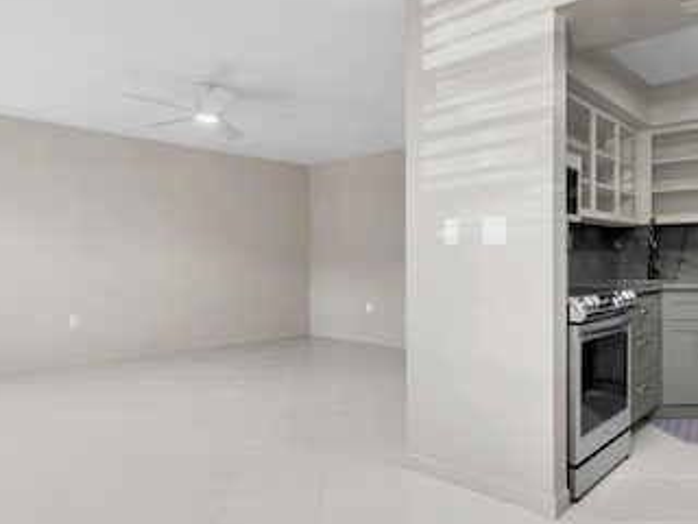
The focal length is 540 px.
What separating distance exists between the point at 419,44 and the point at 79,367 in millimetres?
4636

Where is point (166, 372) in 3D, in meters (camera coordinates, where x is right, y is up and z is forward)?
(-1.74, -1.05, 5.30)

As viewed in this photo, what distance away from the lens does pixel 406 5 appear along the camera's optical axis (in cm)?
276

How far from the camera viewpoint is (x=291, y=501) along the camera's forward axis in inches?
98.7

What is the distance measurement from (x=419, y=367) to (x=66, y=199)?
436 cm

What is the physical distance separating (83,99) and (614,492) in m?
4.73

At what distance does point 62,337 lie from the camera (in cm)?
552

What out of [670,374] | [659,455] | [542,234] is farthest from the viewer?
[670,374]

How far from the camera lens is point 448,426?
267 cm

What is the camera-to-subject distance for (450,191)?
8.58 feet

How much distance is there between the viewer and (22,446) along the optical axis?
326 centimetres

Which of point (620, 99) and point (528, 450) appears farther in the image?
point (620, 99)

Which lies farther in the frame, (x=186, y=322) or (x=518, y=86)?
(x=186, y=322)

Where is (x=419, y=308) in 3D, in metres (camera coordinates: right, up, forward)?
(0.37, -0.23, 2.76)

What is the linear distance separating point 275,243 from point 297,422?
12.8 ft

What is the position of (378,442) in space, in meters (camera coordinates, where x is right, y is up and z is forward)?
(0.18, -1.07, 3.27)

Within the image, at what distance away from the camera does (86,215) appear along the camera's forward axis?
5647 millimetres

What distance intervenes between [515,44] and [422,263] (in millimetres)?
1120

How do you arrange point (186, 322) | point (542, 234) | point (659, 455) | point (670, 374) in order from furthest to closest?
point (186, 322) → point (670, 374) → point (659, 455) → point (542, 234)

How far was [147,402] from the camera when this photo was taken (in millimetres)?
4208

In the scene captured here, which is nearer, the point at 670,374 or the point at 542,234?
the point at 542,234

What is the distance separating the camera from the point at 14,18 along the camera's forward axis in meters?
3.01

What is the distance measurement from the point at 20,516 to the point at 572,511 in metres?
2.37
